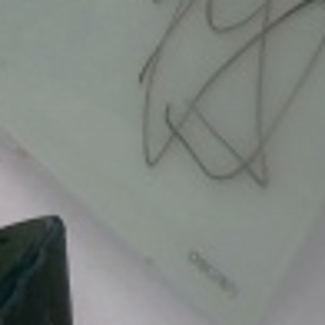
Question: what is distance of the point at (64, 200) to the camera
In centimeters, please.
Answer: Maybe 27.2 cm.

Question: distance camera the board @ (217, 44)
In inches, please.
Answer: Around 9.1 in.

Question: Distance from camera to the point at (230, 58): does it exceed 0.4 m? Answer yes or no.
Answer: No.

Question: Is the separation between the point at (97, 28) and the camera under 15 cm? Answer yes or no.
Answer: No.

